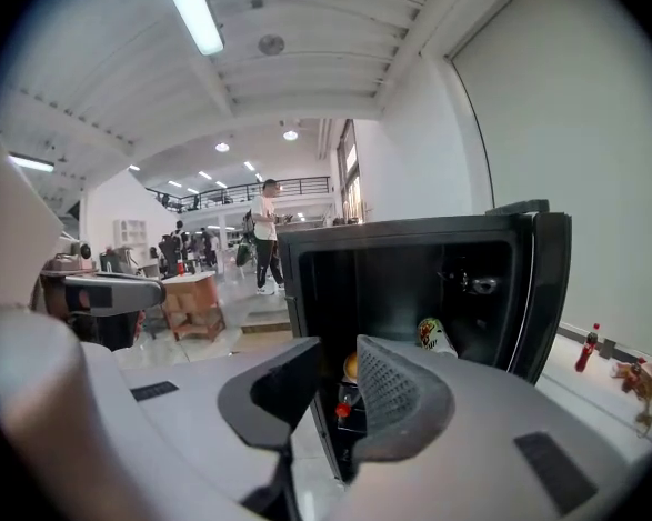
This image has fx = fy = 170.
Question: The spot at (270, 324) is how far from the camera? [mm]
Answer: About 2091 mm

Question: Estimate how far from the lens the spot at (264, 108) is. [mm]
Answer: About 1764 mm

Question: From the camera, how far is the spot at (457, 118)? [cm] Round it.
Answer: About 85 cm

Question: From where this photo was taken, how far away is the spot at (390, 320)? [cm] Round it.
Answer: About 58 cm

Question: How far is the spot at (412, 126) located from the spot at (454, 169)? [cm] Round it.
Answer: About 84 cm

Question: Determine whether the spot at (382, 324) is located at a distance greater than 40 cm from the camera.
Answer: Yes

